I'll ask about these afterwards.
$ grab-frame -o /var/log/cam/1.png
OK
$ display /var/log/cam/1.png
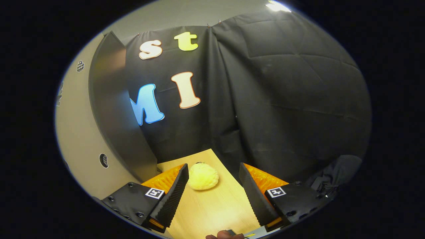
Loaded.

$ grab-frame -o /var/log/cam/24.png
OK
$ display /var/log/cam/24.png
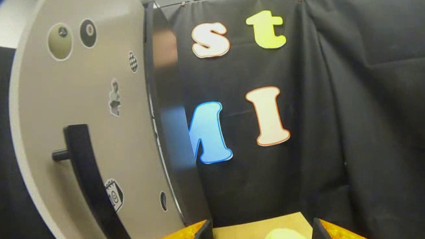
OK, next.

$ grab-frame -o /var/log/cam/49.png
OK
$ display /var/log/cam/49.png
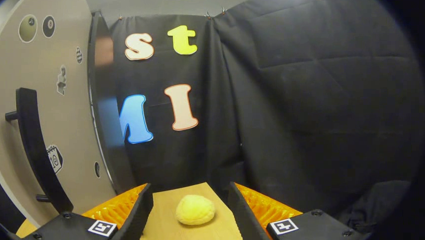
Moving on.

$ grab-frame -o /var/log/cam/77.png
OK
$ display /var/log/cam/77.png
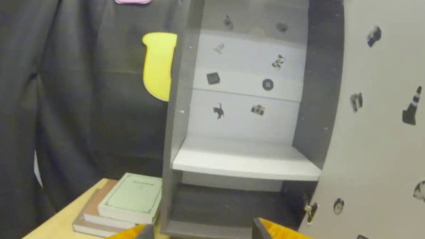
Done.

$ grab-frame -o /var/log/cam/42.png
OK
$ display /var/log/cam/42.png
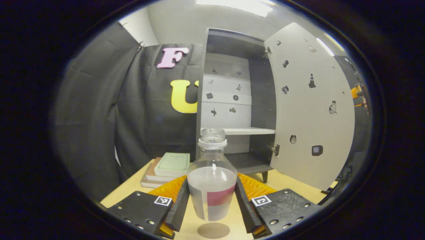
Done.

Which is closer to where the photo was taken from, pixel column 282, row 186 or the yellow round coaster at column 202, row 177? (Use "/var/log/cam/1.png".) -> Pixel column 282, row 186.
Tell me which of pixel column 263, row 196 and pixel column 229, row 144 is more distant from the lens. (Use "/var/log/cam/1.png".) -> Pixel column 229, row 144.
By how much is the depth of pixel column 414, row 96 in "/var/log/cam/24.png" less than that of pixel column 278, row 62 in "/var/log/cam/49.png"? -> 29.3 centimetres.
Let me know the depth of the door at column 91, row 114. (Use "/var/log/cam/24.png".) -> 22.4 centimetres.
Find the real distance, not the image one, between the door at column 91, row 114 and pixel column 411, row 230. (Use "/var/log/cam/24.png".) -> 105.2 centimetres.
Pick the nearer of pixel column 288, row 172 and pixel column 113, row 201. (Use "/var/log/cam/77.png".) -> Pixel column 288, row 172.
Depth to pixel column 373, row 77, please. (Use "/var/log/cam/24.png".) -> 63.5 centimetres.
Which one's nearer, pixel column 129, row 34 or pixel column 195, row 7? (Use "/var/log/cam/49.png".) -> Pixel column 129, row 34.
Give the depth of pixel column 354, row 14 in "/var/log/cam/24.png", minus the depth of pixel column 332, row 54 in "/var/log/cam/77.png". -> 16.4 centimetres.
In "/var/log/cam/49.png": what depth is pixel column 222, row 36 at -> 101.3 centimetres.
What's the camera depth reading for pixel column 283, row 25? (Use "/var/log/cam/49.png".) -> 68.8 centimetres.
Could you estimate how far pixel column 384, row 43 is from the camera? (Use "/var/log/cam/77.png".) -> 29.5 centimetres.
